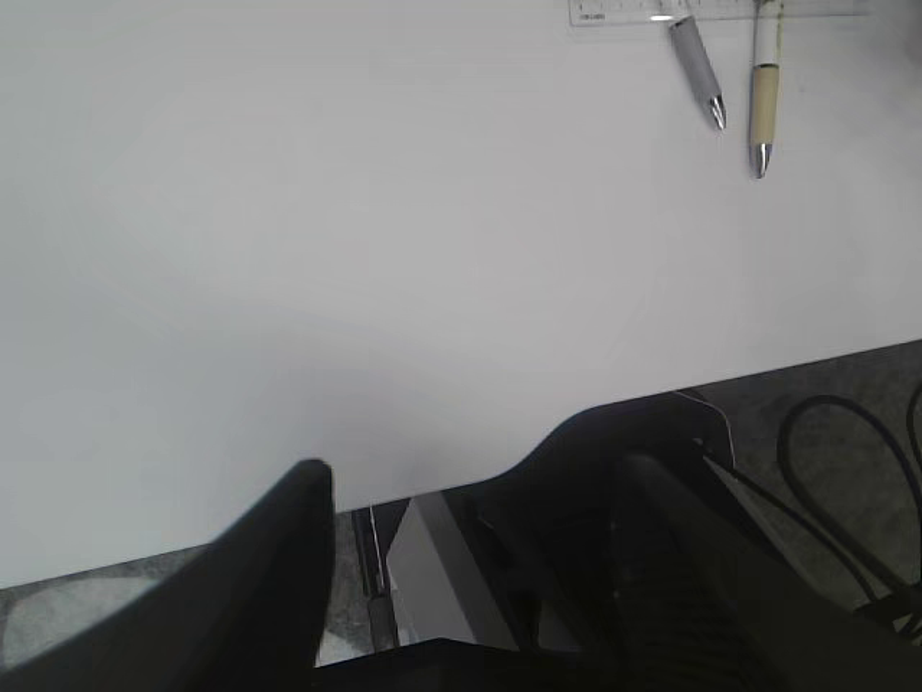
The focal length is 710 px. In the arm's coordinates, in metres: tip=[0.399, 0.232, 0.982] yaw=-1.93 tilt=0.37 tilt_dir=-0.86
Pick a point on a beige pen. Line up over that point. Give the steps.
Beige pen: at (767, 68)
Where the gripper would land: (385, 370)
Error right in the image: about 0.187 m
Error up in the image: about 0.147 m
Image right, in the arm's axes = (cos(yaw), sin(yaw)) = (cos(-1.93), sin(-1.93)) = (-0.352, -0.936)
Image up, in the arm's axes = (-sin(yaw), cos(yaw)) = (0.936, -0.352)
Move = error right * image right + error up * image up = 0.187 * (-0.352, -0.936) + 0.147 * (0.936, -0.352) = (0.072, -0.227) m
New position = tip + move = (0.399, 0.232) + (0.072, -0.227) = (0.471, 0.005) m
Length of the move = sqrt(0.072^2 + (-0.227)^2) = 0.238 m
Lined up already (within 0.02 m)? 0.238 >= 0.02, so no
